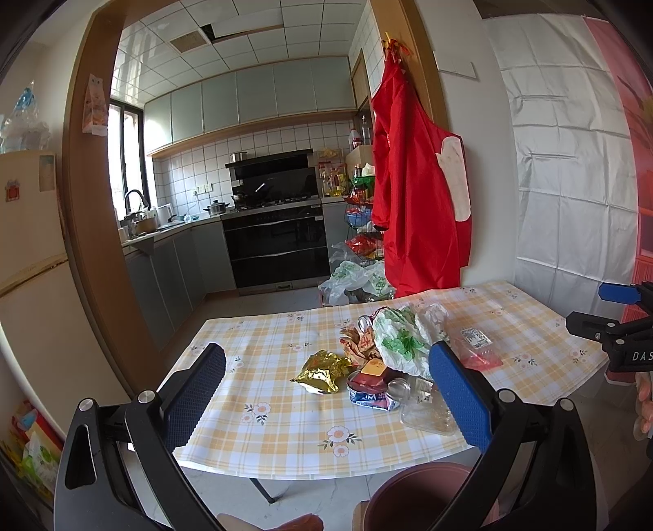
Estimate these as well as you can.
Along the viewing direction, how far away is the surface at (276, 239)?
a. 220 centimeters
b. 593 centimeters
c. 361 centimeters
a
Estimate the depth separation of the surface at (231, 213) relative to the surface at (494, 209).
a. 197 centimeters
b. 59 centimeters
c. 89 centimeters
d. 132 centimeters
d
When you look at this picture and think about how far things are from the camera, which would you say is nearer, the surface at (511, 355) or the surface at (331, 123)?
a. the surface at (511, 355)
b. the surface at (331, 123)
a
Which one is more in the foreground, the surface at (400, 88) or the surface at (340, 280)?
a. the surface at (400, 88)
b. the surface at (340, 280)
a
